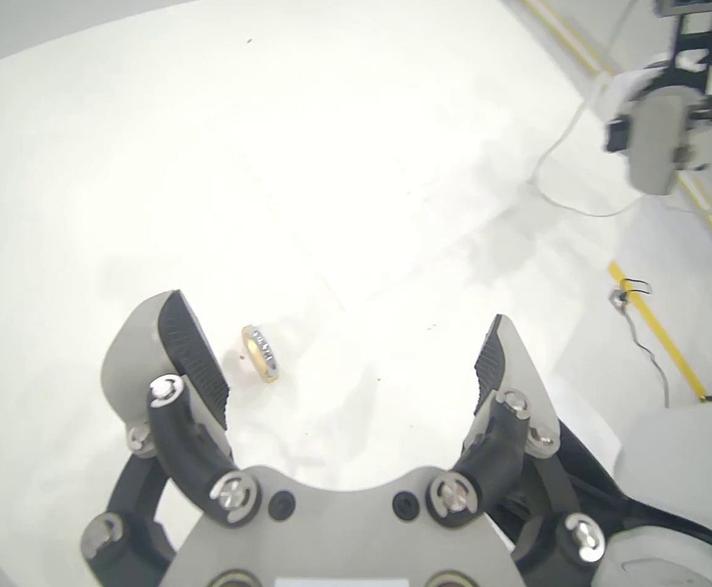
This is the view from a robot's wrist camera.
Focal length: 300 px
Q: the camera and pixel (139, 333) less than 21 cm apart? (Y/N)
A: Y
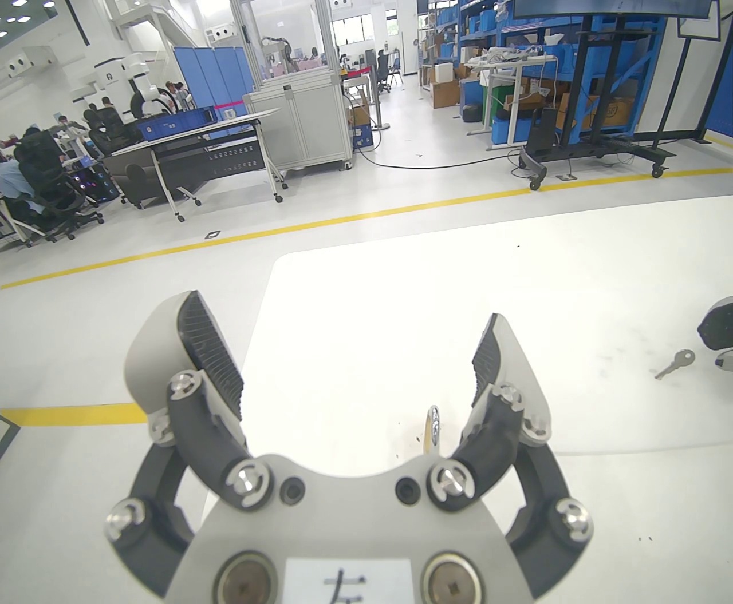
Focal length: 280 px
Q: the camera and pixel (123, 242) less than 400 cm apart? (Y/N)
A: Y
